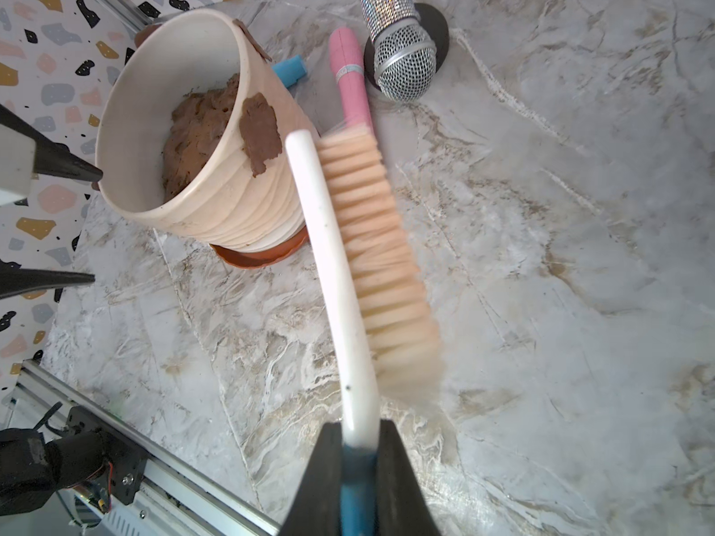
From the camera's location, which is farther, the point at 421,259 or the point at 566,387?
the point at 421,259

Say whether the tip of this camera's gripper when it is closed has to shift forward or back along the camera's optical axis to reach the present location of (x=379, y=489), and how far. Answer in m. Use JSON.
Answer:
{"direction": "back", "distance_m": 0.027}

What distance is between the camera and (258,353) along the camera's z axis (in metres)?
0.404

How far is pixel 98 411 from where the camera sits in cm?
50.6

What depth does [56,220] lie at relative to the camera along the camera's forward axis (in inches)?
24.71

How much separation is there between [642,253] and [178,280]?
0.589 metres

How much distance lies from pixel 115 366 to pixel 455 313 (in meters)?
0.559

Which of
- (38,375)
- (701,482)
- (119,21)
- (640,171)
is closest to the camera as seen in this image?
(701,482)

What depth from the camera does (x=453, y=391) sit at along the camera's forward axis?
0.306 metres

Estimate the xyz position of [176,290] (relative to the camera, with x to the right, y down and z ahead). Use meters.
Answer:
(-0.290, 0.034, 0.485)

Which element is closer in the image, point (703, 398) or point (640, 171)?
point (703, 398)

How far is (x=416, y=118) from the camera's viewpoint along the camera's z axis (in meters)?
0.374

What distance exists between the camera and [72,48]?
607mm

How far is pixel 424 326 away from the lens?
91 millimetres

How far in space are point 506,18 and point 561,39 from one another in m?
0.068

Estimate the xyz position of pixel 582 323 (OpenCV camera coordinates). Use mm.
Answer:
(207, 48, 274)

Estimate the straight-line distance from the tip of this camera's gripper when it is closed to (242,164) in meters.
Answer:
0.239

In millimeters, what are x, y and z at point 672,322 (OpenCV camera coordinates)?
(266, 43, 251)

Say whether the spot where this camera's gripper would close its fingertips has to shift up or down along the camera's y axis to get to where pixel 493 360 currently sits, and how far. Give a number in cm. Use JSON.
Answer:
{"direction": "down", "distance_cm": 3.5}

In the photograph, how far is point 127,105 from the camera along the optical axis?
0.332m

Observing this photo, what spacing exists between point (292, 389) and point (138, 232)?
41.3 centimetres

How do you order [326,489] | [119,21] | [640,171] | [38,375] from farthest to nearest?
[119,21] > [38,375] > [640,171] > [326,489]

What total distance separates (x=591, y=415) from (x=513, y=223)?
0.175 meters

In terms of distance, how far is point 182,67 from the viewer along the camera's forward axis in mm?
341

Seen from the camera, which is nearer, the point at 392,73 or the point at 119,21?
the point at 392,73

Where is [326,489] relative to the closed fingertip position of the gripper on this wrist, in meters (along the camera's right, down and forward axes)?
(-0.008, -0.004, -0.029)

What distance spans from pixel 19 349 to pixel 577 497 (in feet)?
3.080
